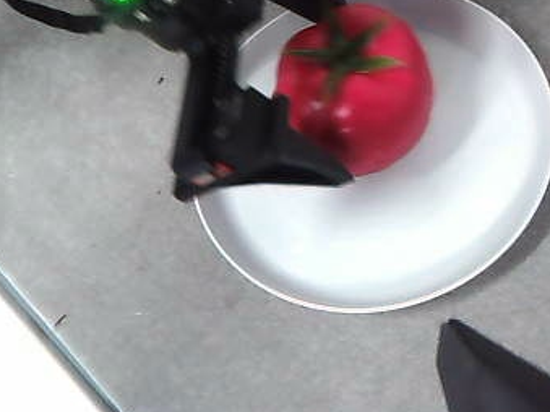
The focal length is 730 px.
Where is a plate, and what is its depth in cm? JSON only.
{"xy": [445, 223], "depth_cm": 35.9}
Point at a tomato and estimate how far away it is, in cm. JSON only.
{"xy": [356, 93], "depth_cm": 33.6}
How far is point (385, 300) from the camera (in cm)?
34.8
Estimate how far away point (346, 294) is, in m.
0.360
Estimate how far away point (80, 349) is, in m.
0.407
